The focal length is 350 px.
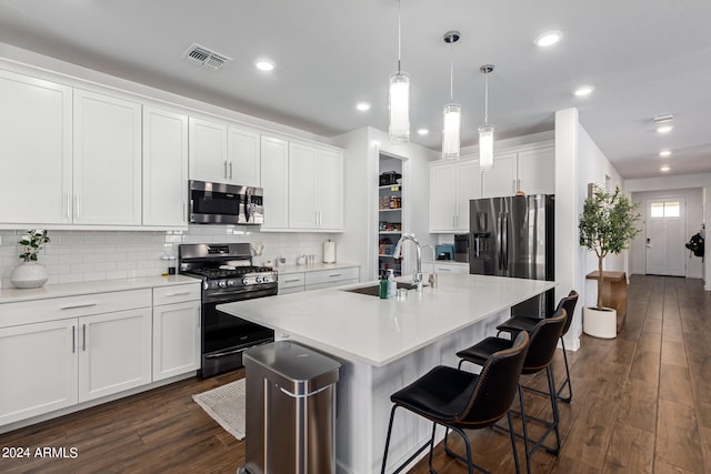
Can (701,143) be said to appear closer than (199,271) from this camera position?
No

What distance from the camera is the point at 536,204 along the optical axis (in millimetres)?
4102

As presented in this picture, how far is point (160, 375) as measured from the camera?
9.60ft

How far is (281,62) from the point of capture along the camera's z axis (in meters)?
2.88

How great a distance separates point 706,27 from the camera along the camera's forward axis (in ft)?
7.66

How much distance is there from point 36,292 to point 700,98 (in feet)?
20.1

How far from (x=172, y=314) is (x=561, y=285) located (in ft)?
13.3

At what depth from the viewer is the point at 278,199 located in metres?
4.12

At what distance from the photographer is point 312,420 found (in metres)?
1.54

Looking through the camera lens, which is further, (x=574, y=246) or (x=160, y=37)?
(x=574, y=246)

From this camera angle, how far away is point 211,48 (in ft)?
8.69

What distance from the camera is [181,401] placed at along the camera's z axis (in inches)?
108

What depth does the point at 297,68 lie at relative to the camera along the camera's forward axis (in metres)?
2.98

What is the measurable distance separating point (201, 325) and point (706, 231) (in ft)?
33.8

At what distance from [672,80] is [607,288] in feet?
9.25

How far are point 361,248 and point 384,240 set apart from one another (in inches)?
39.1

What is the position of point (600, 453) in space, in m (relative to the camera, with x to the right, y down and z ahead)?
(1.47, 1.30, 2.10)

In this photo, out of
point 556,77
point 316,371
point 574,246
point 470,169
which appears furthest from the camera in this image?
point 470,169

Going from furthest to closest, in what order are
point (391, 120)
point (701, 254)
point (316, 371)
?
point (701, 254) → point (391, 120) → point (316, 371)

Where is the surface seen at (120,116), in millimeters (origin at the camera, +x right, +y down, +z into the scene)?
(-1953, -1007, 2906)

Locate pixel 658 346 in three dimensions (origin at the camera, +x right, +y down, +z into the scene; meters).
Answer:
(3.46, 1.26, 4.00)

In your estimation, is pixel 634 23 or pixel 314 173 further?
pixel 314 173

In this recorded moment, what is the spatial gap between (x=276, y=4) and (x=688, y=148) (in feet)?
22.6
